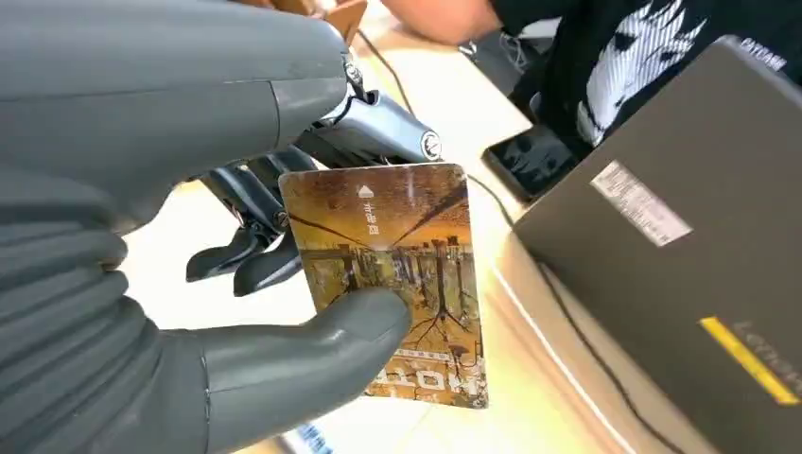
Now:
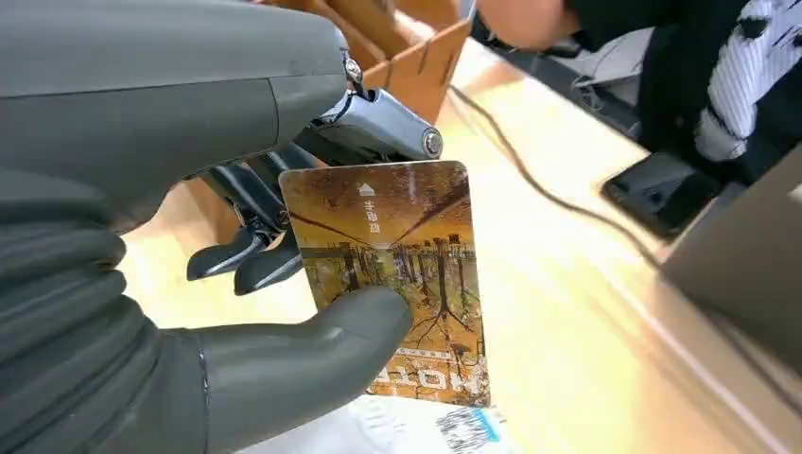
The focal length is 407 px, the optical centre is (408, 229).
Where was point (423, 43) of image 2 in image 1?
[323, 7]
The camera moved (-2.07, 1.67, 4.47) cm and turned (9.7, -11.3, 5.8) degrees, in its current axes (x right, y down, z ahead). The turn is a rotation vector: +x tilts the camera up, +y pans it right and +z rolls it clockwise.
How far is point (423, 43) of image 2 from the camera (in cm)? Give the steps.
In image 1: (323, 7)
Lens distortion: small
Without the rotation = (323, 7) rotated by (-9.7, 11.3, -5.8) degrees = (391, 98)
Shift in y = 98 - 43 = 55 px
Pixels from centre = 98 - 229 = -131 px
Depth = (focal length * move down - pixels from centre * move ahead) / shift = (407 * 1.67 - (-131) * 4.47) / 55 = (679.69 - (-585.57)) / 55 = 1265.26 / 55 = 23.0 cm
